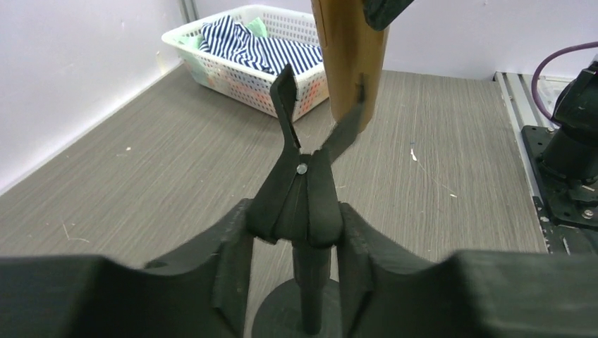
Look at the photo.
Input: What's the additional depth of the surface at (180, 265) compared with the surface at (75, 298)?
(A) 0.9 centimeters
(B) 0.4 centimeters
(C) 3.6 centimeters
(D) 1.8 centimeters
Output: (C) 3.6 centimeters
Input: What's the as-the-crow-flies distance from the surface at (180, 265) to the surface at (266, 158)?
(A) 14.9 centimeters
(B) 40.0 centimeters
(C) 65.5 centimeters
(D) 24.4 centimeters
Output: (B) 40.0 centimeters
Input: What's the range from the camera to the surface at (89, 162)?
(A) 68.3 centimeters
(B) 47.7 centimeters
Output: (B) 47.7 centimeters
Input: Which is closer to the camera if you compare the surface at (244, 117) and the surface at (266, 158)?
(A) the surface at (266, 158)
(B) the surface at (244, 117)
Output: (A) the surface at (266, 158)
